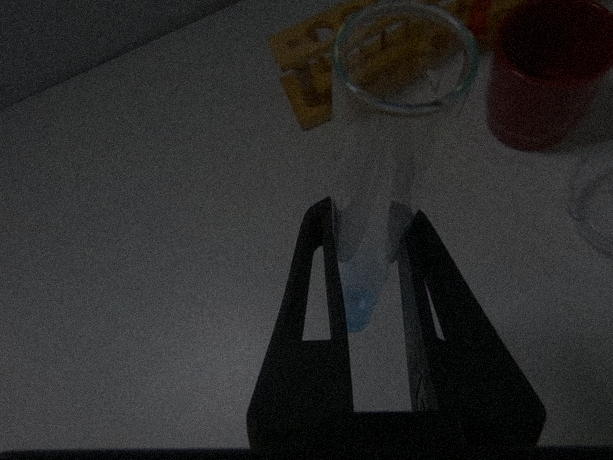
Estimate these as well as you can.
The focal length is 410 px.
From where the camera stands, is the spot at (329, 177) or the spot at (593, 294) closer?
spot at (593, 294)
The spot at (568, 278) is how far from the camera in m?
0.292
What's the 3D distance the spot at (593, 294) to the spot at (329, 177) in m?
0.229
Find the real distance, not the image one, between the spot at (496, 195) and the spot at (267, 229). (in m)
0.199
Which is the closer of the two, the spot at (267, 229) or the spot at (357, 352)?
spot at (357, 352)
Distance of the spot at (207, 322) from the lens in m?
0.355
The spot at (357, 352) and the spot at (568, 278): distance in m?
0.167
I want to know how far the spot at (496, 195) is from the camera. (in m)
0.330
